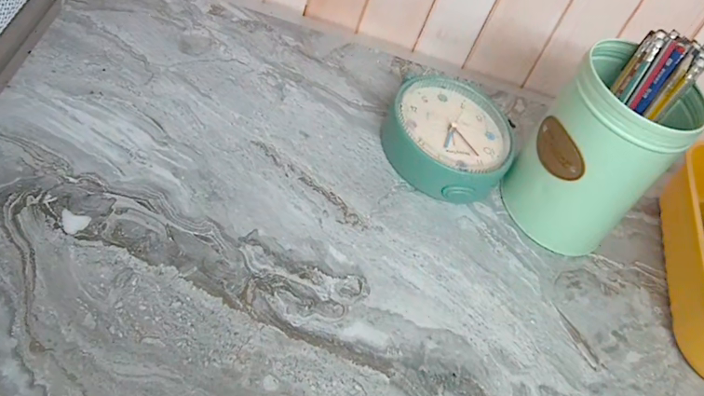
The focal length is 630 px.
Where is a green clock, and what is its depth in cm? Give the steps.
Location: (445, 131)
Edges: (389, 110), (507, 169)
Size in the image = √((507 − 389)² + (169 − 110)²) = 132 px
Actual size ≈ 11.5 cm
Distance from the camera = focal length × actual size ÷ size in the image = 630 × 11.5 ÷ 132 = 54.9 cm
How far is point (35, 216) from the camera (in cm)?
44.9
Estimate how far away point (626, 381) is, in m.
0.486
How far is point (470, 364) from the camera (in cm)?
46.0
